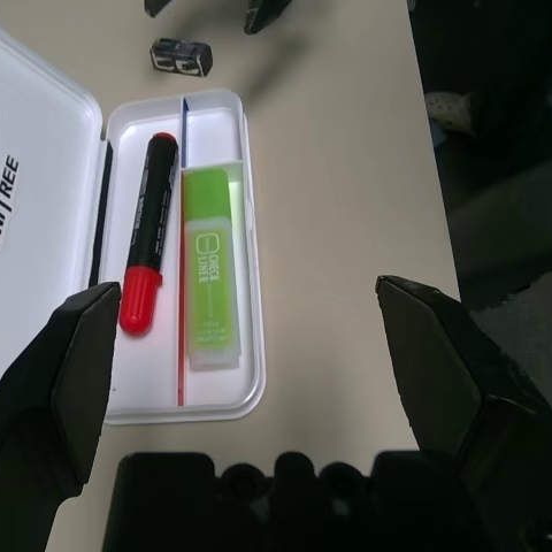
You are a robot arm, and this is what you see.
teleop here, will the red-and-black marker fit between the pads at 4.3 cm open? Reply YES or NO.
YES

Grasp planning: width of the green highlighter, in cm?
2.4 cm

